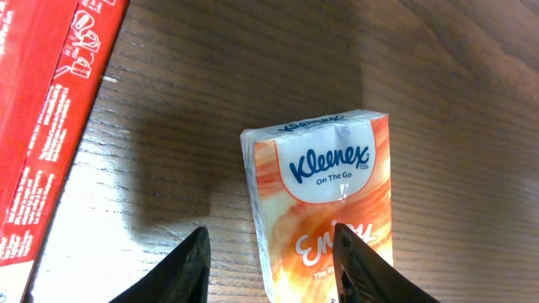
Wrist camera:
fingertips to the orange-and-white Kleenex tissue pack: 1.6 centimeters to the right / 3.2 centimeters up / 0.7 centimeters forward
